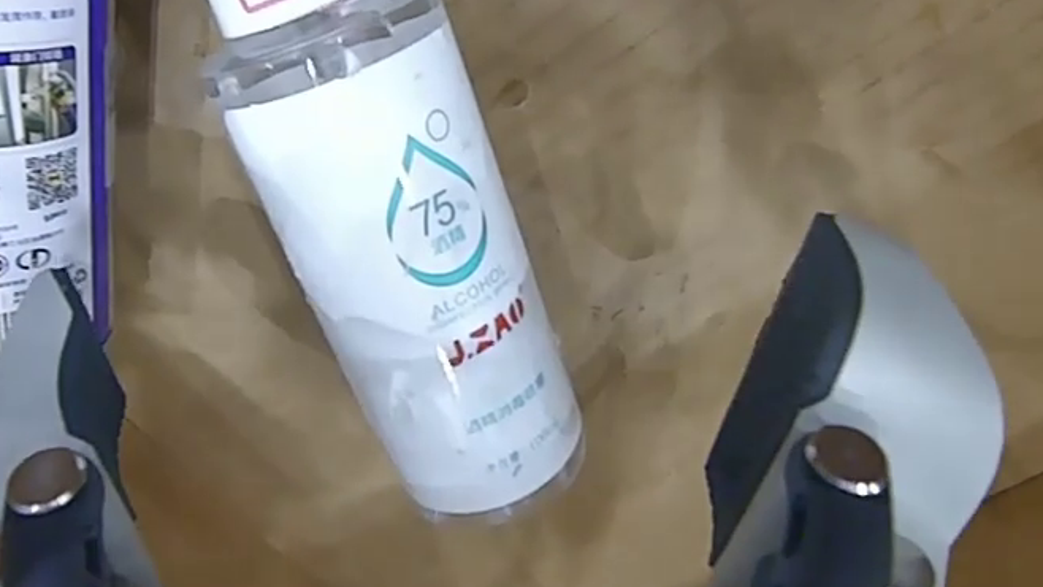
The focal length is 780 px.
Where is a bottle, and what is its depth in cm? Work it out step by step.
Pixel: (343, 89)
Edge pixels: (236, 153), (456, 49)
Apparent size = √((456 − 236)² + (153 − 49)²) = 243 px
Real size ≈ 3.6 cm
Depth = focal length × real size ÷ apparent size = 780 × 3.6 ÷ 243 = 11.6 cm
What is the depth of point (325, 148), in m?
0.110
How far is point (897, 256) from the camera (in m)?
0.093
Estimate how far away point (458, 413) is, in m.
0.131
